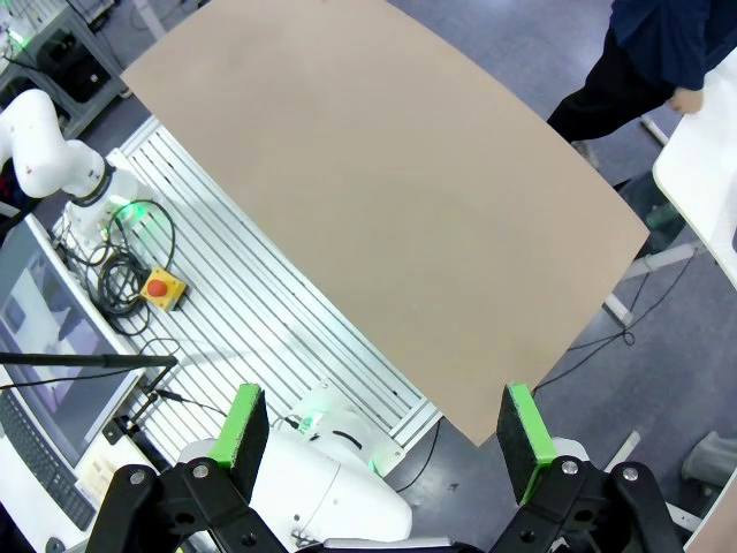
Q1. what's the gap in depth from the spot at [185, 207] to the spot at [460, 463]
A1. roughly 25.1 inches

Q2. Depth-wise, which is further back, the spot at [136, 322] or the spot at [279, 493]?
A2. the spot at [136, 322]

Q3. What's the camera depth reading for the spot at [296, 139]?
A3. roughly 31.6 inches

Q4. Relative to the camera, is the spot at [354, 209] nearer than the spot at [143, 118]?
A4. yes

Q5. How far off is the spot at [136, 322] from the spot at [143, 118]?
A5. roughly 58.1 inches

Q6. Next, the distance between the spot at [279, 493] and the spot at [296, 139].
A6. roughly 25.6 inches

